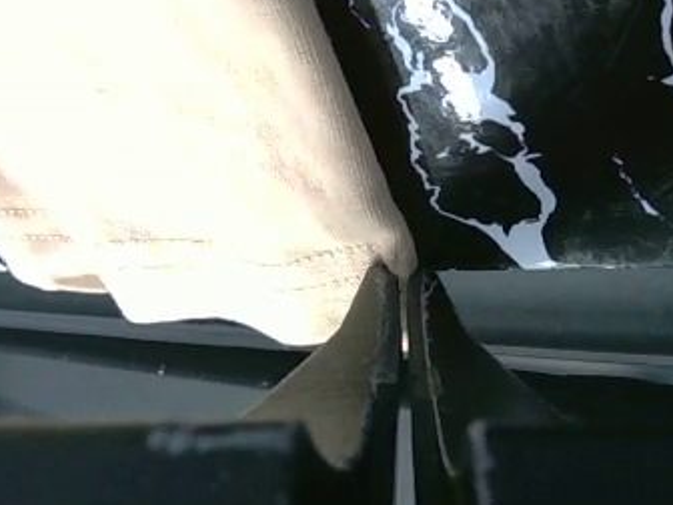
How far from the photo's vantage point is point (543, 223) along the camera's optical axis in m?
0.123

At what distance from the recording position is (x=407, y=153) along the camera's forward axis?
129mm

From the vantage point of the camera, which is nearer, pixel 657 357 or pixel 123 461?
pixel 123 461

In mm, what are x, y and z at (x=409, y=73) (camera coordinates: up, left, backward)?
(27, -11, -116)

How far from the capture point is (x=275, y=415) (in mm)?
85

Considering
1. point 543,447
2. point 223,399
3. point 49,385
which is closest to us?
point 543,447

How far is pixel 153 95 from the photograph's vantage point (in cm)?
14.6

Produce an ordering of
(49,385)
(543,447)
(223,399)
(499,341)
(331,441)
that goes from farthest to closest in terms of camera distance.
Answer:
(49,385) → (223,399) → (499,341) → (331,441) → (543,447)

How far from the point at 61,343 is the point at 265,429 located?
0.294m

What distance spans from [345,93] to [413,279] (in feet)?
0.120

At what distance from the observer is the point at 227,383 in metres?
0.238

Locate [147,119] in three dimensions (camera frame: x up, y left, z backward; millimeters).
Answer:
(26, 36, -152)

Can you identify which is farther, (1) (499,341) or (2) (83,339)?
(2) (83,339)

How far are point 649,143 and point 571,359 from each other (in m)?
0.074

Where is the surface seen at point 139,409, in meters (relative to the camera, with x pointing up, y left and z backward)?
(-0.056, 0.070, -0.297)

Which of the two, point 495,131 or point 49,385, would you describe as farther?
point 49,385

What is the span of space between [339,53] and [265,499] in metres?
0.096

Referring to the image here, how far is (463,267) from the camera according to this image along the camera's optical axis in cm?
14.2

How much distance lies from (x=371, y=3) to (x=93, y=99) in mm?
71

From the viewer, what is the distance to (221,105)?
5.38 inches

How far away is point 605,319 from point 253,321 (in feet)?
0.249

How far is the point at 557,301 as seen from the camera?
0.521 ft

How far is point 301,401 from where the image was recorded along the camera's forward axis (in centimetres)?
8.9
